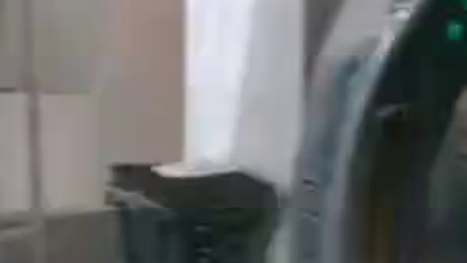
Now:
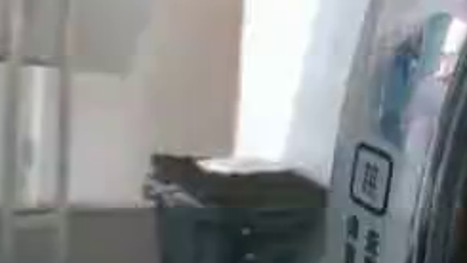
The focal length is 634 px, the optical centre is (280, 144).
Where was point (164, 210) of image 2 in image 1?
[128, 214]
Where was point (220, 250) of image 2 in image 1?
[181, 246]
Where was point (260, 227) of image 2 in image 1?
[214, 224]
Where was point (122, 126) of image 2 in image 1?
[72, 137]
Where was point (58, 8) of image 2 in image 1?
[22, 41]
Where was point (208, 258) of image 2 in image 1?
[170, 254]
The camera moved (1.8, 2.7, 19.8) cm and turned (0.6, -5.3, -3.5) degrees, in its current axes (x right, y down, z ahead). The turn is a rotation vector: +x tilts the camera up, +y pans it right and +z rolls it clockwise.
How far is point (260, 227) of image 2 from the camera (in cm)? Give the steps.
Same point in image 1: (214, 224)
Lens distortion: small
Without the rotation = (214, 224) rotated by (-0.6, 5.3, 3.5) degrees = (268, 228)
Shift in x = 268 - 260 = 8 px, too small to triangulate
Depth ≈ 155.6 cm
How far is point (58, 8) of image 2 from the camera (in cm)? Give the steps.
Same point in image 1: (22, 41)
Lens distortion: small
Without the rotation = (22, 41) rotated by (-0.6, 5.3, 3.5) degrees = (95, 38)
Shift in x = 95 - 58 = 37 px
Pixels from centre = 95 - 280 = -185 px
Depth = (focal length * move right - pixels from centre * move ahead) / shift = (634 * 1.8 - (-185) * 19.8) / 37 = (1141.2 - (-3663)) / 37 = 4804.2 / 37 = 129.8 cm
